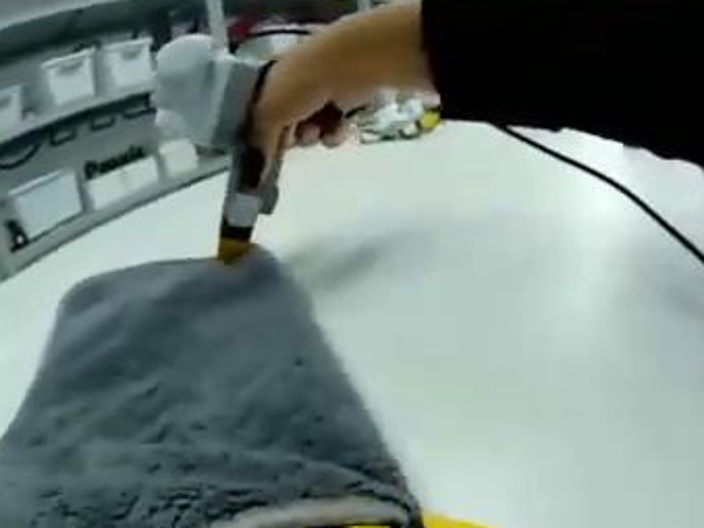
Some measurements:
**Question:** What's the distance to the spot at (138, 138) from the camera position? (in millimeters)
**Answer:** Its depth is about 2443 millimeters.

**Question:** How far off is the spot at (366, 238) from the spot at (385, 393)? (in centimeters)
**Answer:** That's roughly 22.5 centimeters.

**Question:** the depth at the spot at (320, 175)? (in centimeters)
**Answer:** Around 77.7 centimeters.

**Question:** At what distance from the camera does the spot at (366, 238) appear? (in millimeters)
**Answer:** Estimated at 401 millimeters.

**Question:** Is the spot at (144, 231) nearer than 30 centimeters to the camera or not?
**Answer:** No.

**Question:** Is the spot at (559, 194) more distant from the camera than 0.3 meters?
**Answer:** Yes.

